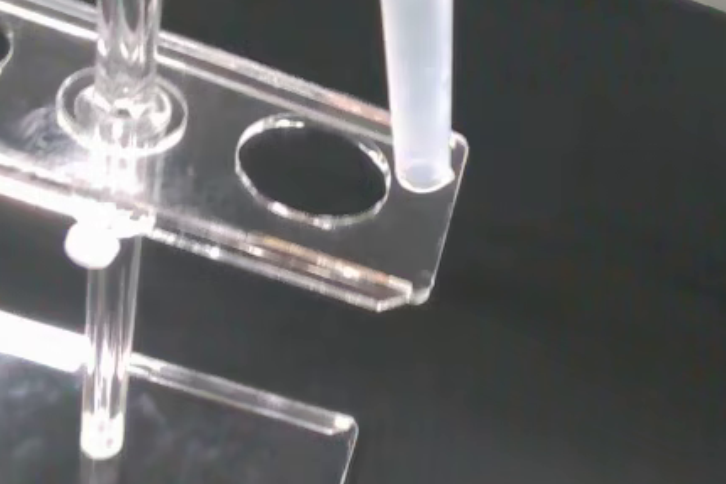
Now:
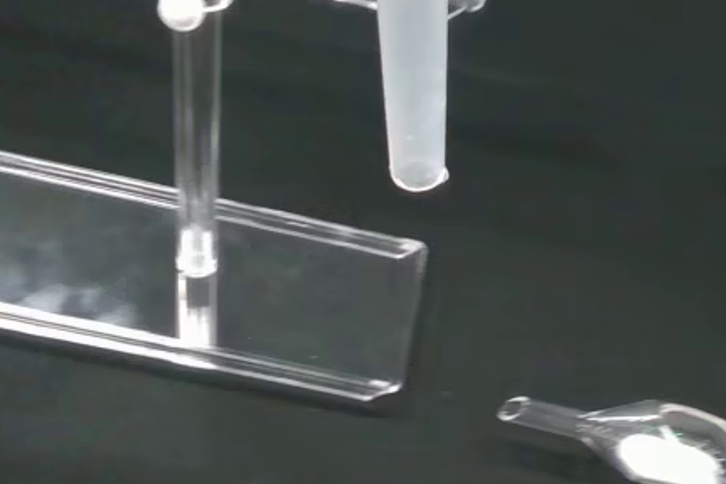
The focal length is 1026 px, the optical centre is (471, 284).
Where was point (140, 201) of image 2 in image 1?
[49, 357]
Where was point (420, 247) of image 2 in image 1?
[351, 424]
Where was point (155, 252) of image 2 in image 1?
[59, 422]
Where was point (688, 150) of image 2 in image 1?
[646, 311]
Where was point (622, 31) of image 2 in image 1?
[593, 160]
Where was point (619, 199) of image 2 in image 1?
[568, 369]
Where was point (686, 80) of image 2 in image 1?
[653, 224]
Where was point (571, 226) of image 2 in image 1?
[515, 401]
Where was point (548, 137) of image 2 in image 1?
[502, 288]
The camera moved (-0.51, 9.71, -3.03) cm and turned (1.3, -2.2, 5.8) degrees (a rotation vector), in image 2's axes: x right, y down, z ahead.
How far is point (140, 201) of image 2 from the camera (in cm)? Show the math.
Same point in image 1: (49, 357)
Lens distortion: small
With the camera's turn undone = (49, 357) rotated by (-1.3, 2.2, -5.8) degrees = (104, 419)
Disparity in y = 419 - 201 = 218 px
Pixels from centre = 419 - 284 = 135 px
Depth = (focal length * move down - pixels from centre * move ahead) / disparity = (1026 * 9.71 - 135 * (-3.03)) / 218 = (9962.46 - (-409.05)) / 218 = 10371.51 / 218 = 47.6 cm
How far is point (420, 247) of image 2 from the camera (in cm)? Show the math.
Same point in image 1: (351, 424)
Lens distortion: small
With the camera's turn undone = (351, 424) rotated by (-1.3, 2.2, -5.8) degrees = (406, 457)
Disparity in y = 457 - 247 = 210 px
Pixels from centre = 457 - 284 = 173 px
Depth = (focal length * move down - pixels from centre * move ahead) / disparity = (1026 * 9.71 - 173 * (-3.03)) / 210 = (9962.46 - (-524.19)) / 210 = 10486.65 / 210 = 49.9 cm
